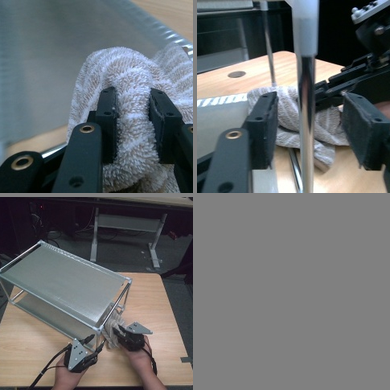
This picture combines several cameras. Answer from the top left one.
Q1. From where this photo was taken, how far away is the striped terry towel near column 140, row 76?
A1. 10.1 cm, roughly.

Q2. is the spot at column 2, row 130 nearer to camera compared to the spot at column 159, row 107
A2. No.

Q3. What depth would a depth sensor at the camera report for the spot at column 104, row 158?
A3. The spot at column 104, row 158 sits about 8.0 cm away.

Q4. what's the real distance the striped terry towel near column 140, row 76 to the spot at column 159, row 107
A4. The distance is about 2.7 cm.

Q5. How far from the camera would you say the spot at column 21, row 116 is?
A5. It's 19.1 cm away.

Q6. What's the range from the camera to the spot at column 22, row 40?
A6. That's 29.6 cm.

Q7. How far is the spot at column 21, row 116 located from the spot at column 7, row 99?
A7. I get 3.5 cm.

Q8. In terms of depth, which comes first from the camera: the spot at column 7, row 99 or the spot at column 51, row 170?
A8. The spot at column 51, row 170.

